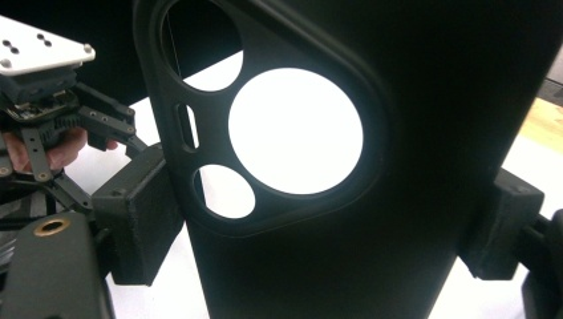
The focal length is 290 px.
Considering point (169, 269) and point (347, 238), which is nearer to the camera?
point (347, 238)

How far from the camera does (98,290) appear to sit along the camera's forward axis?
0.169 ft

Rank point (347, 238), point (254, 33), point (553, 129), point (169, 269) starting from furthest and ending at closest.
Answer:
point (553, 129), point (169, 269), point (347, 238), point (254, 33)

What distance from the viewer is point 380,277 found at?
0.288ft

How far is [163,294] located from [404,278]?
0.895ft

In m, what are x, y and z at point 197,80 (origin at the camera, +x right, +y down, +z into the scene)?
(-0.156, -0.146, 0.535)

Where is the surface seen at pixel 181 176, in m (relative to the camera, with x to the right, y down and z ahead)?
(-0.028, 0.005, 0.082)

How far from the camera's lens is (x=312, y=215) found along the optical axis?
8.0 cm

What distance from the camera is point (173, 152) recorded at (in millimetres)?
79

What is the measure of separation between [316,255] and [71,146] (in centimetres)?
28.3

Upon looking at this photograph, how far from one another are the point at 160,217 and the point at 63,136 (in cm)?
25.6

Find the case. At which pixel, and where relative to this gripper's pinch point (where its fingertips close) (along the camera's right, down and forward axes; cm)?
(425, 133), offset (2.4, -1.2, -4.7)

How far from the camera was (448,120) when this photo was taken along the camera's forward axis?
64mm

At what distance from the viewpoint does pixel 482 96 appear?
0.06 m

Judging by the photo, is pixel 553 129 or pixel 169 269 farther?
pixel 553 129

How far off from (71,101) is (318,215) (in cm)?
26.5

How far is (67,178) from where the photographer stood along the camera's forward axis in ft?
0.72

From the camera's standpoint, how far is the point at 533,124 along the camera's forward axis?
361 mm
